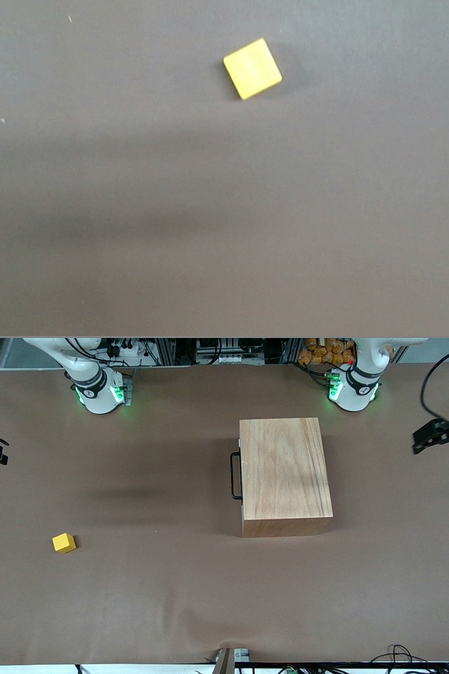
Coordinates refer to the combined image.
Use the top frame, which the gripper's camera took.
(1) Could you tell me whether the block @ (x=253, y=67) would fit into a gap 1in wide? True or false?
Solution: false
